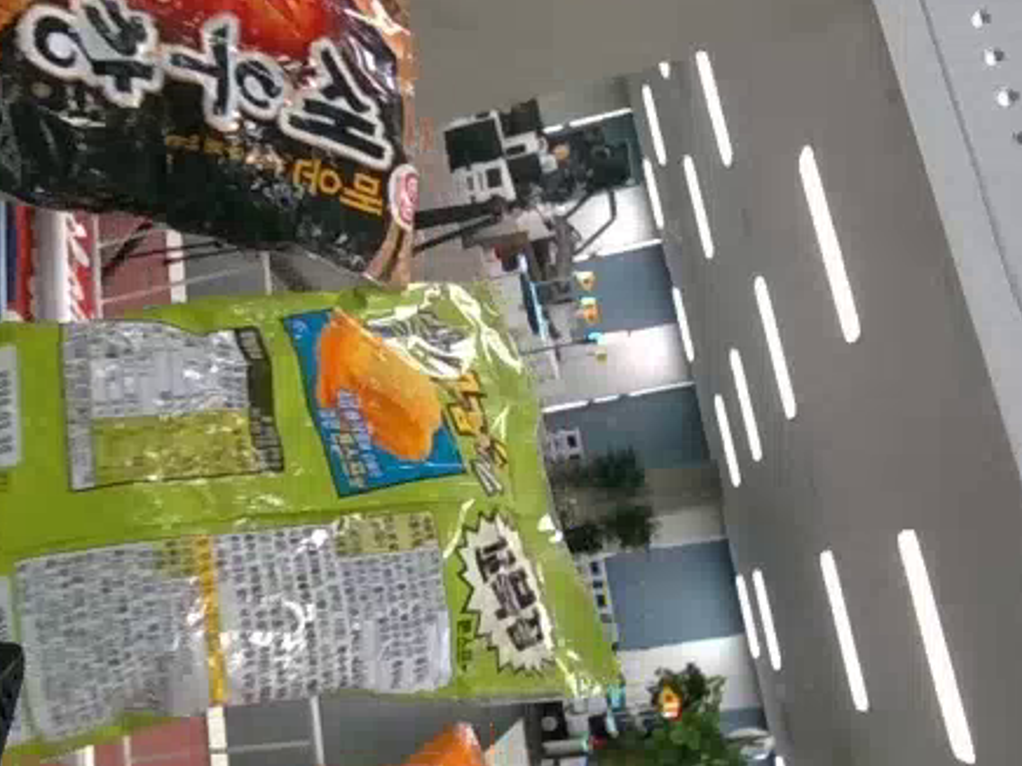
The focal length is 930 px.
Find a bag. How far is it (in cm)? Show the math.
Pixel: (270, 497)
Edge pixels: (238, 301), (244, 703)
Span in pixels = √((244 - 238)² + (703 - 301)²) = 402 px
True span ≈ 13.3 cm
Distance from the camera = focal length · true span / span in pixels = 930 · 13.3 / 402 = 30.8 cm
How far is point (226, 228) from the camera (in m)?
0.33
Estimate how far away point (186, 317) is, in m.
0.31
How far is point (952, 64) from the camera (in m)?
0.32
